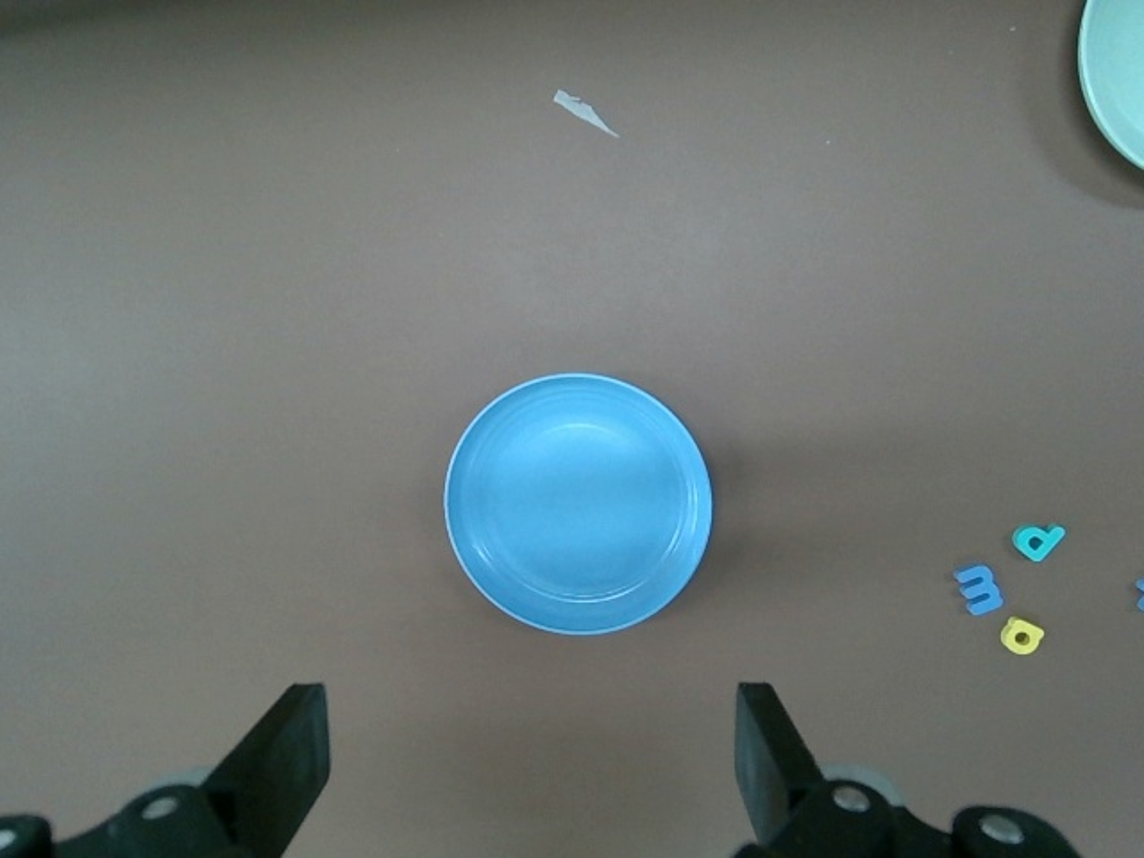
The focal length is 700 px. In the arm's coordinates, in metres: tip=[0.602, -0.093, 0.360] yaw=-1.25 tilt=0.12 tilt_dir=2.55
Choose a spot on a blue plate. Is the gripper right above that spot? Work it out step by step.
Blue plate: pixel (578, 487)
Where the gripper would land: (610, 441)
Gap right in the picture ~ -0.025 m
Gap up in the picture ~ -0.035 m
Picture right, in the arm's axes = (cos(yaw), sin(yaw)) = (cos(-1.25), sin(-1.25)) = (0.315, -0.949)
Picture up, in the arm's axes = (-sin(yaw), cos(yaw)) = (0.949, 0.315)
Move = gap right * picture right + gap up * picture up = -0.025 * (0.315, -0.949) + (-0.035) * (0.949, 0.315) = (-0.041, 0.013) m
New position = tip + move = (0.602, -0.093) + (-0.041, 0.013) = (0.561, -0.080) m
Length of the move = sqrt((-0.041)**2 + 0.013**2) = 0.043 m
Lined up (within 0.02 m)? 0.043 >= 0.02, so no
